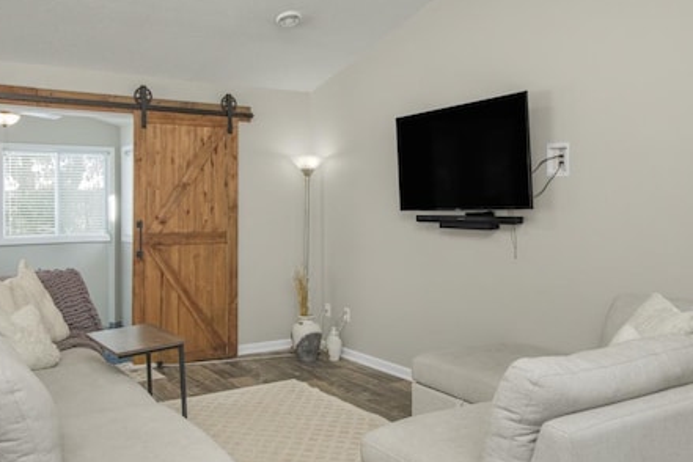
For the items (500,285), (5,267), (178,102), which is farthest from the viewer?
(5,267)

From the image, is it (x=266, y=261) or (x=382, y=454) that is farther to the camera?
(x=266, y=261)

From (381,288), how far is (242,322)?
4.49ft

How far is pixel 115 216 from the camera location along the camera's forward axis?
7.16 metres

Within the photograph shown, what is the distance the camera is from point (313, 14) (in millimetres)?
4509

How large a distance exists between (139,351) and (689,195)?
9.42 feet

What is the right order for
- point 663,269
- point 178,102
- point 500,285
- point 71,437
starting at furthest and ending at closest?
point 178,102 → point 500,285 → point 663,269 → point 71,437

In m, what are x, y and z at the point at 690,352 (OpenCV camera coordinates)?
(1.08, 0.39, 2.06)

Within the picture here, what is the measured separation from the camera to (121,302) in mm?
7002

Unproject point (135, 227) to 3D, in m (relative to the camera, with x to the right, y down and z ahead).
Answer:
(-1.75, -0.03, 5.13)

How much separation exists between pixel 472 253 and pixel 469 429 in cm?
208

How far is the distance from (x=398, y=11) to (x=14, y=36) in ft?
8.78

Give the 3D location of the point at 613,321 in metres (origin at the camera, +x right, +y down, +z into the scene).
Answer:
(1.32, 0.45, 3.22)

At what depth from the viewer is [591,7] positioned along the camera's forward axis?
3587 mm

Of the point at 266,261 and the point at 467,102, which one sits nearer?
the point at 467,102

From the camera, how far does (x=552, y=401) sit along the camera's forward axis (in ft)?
5.70

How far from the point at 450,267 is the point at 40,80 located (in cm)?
336

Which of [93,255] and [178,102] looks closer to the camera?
[178,102]

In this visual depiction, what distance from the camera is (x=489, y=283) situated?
13.8ft

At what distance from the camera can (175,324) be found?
5.32m

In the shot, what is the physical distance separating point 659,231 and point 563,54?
1159 mm

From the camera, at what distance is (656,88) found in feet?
10.8

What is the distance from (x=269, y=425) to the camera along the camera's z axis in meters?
3.76
